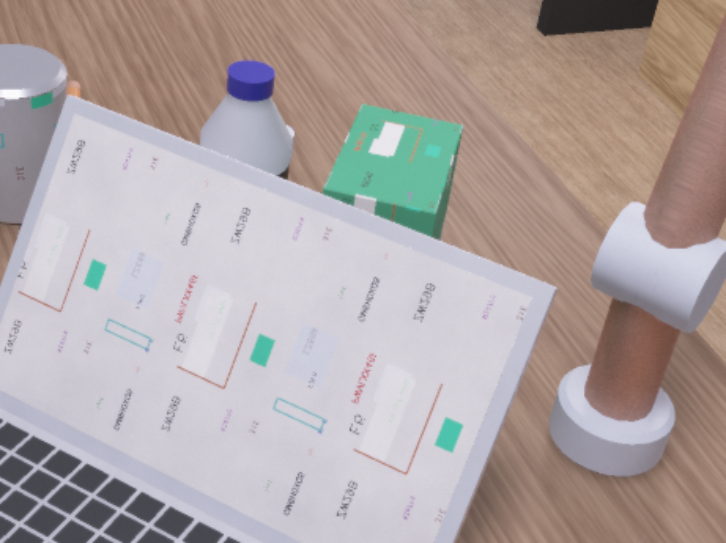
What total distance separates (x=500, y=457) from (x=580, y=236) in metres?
0.262

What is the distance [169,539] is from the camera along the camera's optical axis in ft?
2.181

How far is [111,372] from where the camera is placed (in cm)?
70.5

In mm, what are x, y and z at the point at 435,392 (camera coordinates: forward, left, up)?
(645, -37, -62)

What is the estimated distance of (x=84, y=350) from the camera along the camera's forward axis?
2.332 ft

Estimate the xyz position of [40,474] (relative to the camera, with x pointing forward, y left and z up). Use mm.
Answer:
(689, 180, -113)

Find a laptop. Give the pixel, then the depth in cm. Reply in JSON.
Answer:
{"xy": [155, 480], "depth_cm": 69.4}

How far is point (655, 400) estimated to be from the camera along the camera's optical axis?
77.2 centimetres

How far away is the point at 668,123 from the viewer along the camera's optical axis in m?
2.555

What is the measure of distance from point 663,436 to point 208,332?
0.919 feet

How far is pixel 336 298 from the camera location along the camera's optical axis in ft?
2.177

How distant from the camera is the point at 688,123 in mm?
672

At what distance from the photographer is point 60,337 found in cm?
71.6

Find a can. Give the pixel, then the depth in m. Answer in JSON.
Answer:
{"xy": [7, 125], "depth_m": 0.839}
